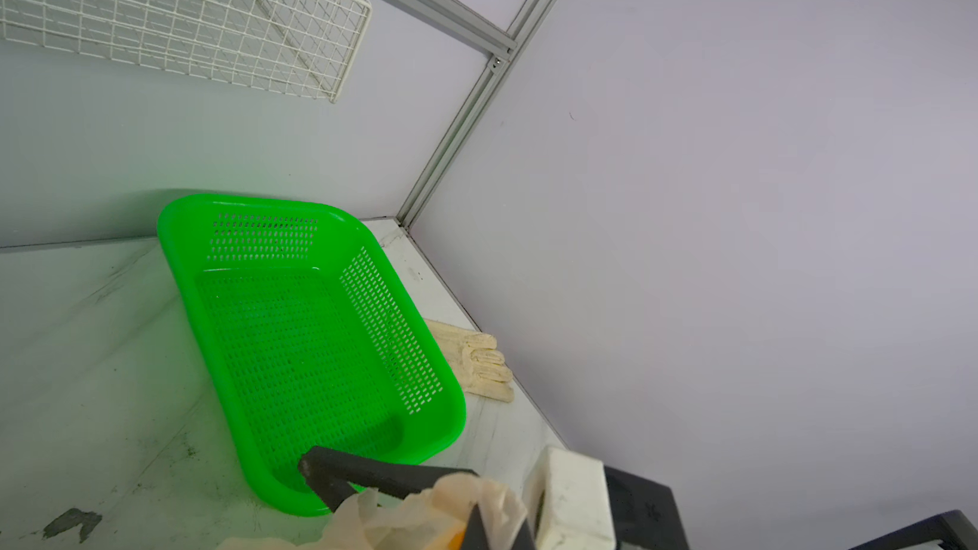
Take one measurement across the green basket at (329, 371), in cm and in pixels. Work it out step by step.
Physical size ≈ 26.3 cm
Edge pixels: (209, 371), (410, 299)
Apparent size = √((410 − 209)² + (371 − 299)²) = 214 px
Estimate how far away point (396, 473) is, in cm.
18.2
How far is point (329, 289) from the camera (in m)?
0.631
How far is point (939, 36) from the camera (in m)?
0.476
